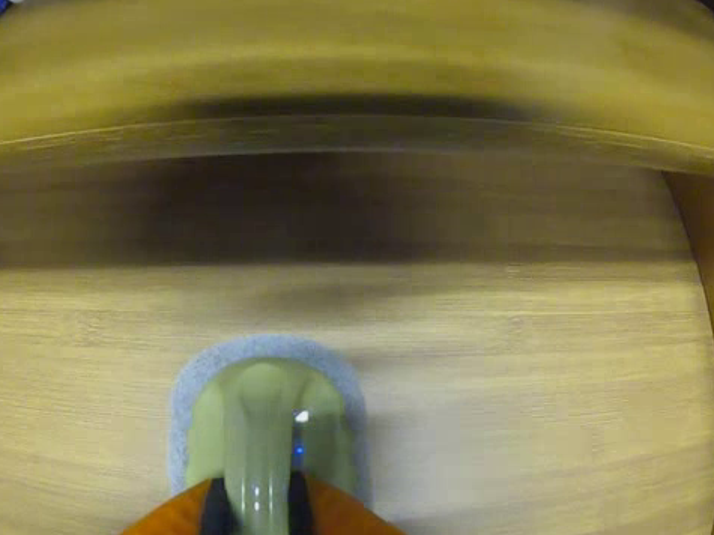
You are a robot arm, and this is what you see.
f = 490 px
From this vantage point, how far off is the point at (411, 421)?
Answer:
approx. 20.3 cm
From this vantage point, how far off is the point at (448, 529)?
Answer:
approx. 18.2 cm
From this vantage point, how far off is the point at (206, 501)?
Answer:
approx. 11.6 cm
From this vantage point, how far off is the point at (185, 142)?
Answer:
approx. 11.6 cm
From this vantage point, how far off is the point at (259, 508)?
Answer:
approx. 12.8 cm
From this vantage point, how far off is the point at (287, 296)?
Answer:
approx. 22.5 cm
